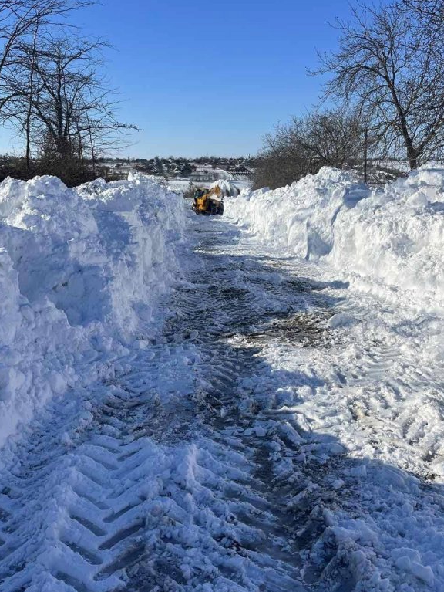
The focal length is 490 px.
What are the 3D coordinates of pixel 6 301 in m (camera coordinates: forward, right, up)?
(5.18, -2.24, -0.06)

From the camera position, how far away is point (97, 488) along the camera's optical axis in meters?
3.54

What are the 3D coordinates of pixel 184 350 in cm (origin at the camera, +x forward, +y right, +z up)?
(635, -48, -71)

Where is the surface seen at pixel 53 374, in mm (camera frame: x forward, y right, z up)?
(5052, -1716, -804)

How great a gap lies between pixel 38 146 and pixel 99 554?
55.4 ft

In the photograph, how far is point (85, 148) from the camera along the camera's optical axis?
19.9 meters

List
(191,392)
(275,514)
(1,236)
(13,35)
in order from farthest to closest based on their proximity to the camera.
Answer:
(13,35) > (1,236) > (191,392) > (275,514)

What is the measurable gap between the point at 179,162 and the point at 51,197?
73678 mm

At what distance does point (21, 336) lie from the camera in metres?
5.22

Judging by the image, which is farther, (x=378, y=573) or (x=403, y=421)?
(x=403, y=421)

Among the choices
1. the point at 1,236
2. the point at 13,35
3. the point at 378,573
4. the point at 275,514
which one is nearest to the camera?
the point at 378,573

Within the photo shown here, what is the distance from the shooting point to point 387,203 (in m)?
10.9

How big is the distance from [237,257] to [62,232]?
295 inches

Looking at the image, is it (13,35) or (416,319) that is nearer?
(416,319)

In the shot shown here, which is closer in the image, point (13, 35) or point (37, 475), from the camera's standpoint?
point (37, 475)

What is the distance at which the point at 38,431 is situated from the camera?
173 inches

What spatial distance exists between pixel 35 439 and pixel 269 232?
14.9 m

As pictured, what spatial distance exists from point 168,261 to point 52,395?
7.03 m

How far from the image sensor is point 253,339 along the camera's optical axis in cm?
689

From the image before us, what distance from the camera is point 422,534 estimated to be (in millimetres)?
3072

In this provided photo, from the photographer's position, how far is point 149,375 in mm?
5607

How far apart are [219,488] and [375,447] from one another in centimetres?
139

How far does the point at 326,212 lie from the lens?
13.0m
